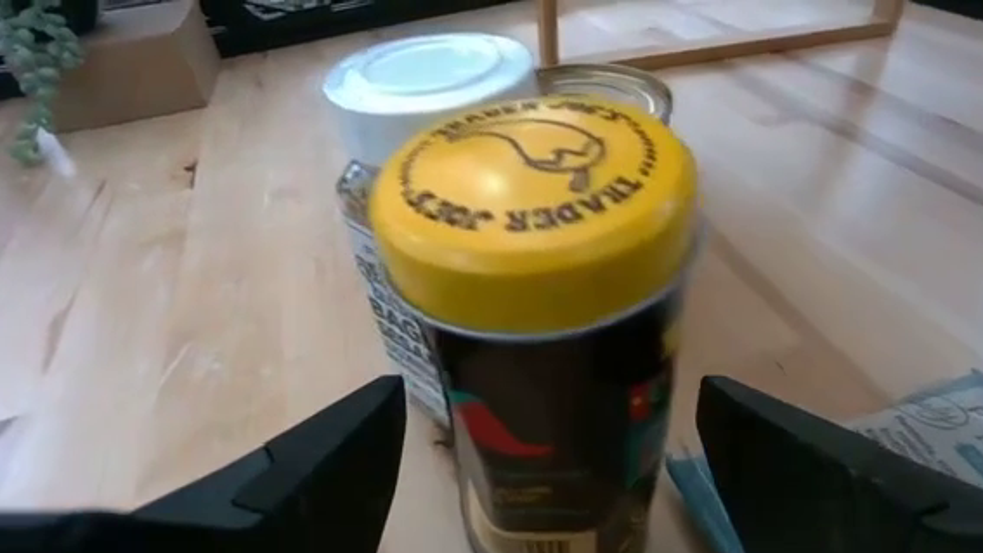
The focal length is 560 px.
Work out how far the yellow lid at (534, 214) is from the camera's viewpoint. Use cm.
7 cm
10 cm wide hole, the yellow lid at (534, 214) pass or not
yep
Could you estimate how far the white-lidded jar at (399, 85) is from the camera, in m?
0.11 m
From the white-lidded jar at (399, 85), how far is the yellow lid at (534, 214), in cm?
6 cm
